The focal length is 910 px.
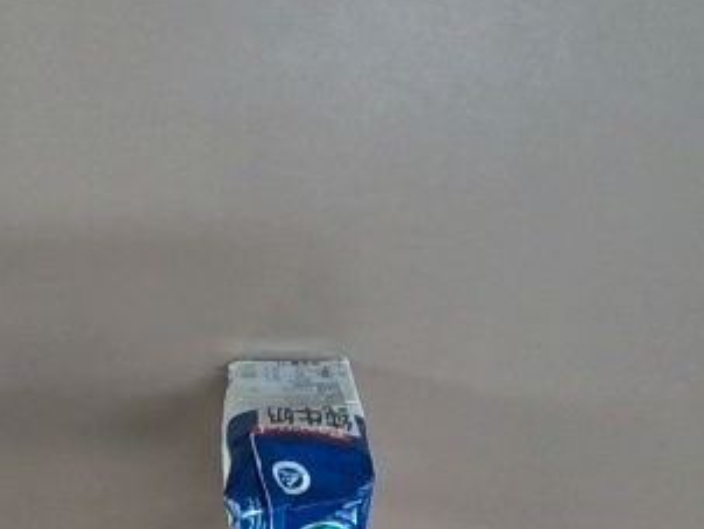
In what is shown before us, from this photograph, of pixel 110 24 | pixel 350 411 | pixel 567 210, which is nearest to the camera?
pixel 350 411

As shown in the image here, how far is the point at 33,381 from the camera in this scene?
0.549 m

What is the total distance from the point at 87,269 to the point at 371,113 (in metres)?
0.194

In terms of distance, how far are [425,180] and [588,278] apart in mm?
117

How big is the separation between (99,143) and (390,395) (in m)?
0.237

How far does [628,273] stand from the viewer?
576 mm

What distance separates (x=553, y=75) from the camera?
0.553 meters

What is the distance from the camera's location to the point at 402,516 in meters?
0.587

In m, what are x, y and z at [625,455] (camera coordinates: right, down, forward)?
(0.174, 0.123, 0.594)

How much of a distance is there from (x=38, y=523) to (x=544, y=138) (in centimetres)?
39.9

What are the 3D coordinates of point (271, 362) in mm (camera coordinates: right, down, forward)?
(-50, 61, 554)

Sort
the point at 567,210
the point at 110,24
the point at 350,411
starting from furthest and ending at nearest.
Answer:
the point at 567,210 > the point at 110,24 > the point at 350,411

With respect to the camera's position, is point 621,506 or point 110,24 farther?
point 621,506

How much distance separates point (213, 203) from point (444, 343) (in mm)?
167

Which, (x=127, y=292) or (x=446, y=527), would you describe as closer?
(x=127, y=292)

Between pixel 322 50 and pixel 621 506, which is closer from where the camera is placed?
pixel 322 50

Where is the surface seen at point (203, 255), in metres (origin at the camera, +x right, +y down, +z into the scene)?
(-0.091, -0.005, 0.548)

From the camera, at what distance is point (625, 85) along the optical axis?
558 millimetres

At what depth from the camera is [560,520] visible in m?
0.597

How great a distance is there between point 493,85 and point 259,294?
0.182m

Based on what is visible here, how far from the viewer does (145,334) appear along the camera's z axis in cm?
55.2

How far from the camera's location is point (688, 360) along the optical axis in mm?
588

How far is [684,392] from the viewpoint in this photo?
59.1 cm
